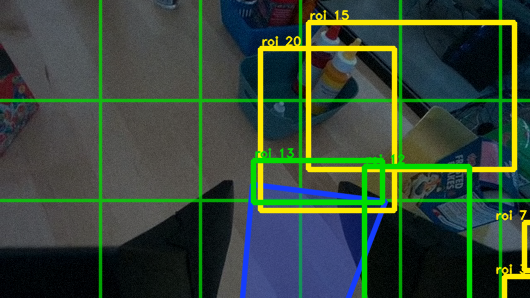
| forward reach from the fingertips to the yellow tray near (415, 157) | 27.8cm. |
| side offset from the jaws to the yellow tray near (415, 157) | Right by 21.7cm. |
